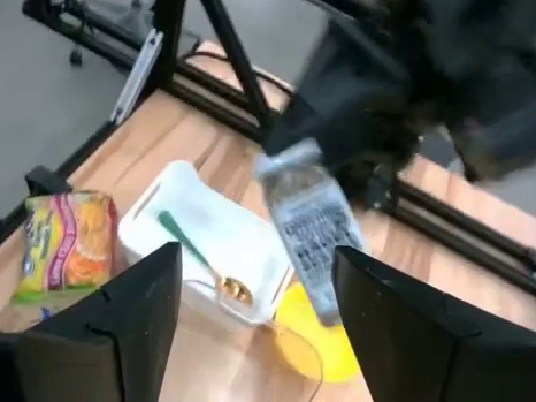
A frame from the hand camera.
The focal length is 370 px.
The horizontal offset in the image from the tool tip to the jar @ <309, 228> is 3.6 cm right.
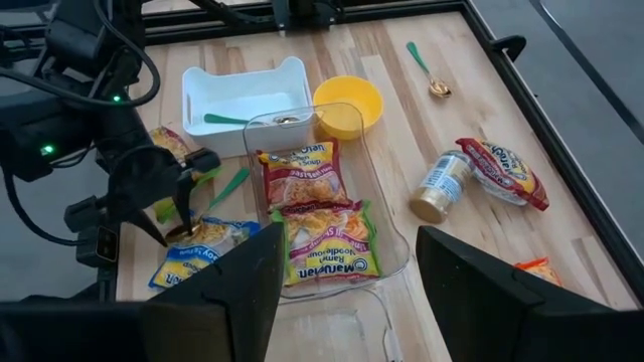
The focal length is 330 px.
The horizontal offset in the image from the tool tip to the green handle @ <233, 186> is 15.4 cm left.
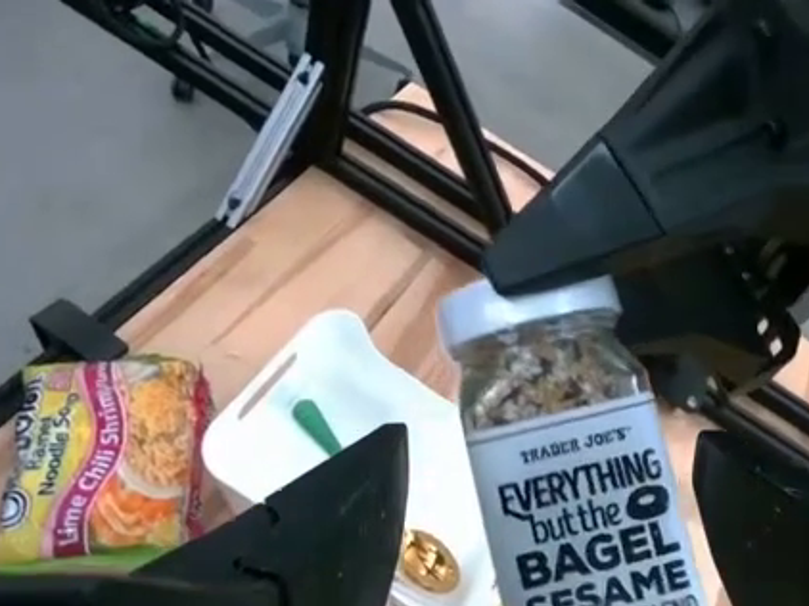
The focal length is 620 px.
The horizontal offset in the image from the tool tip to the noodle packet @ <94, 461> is 24.6 cm left.
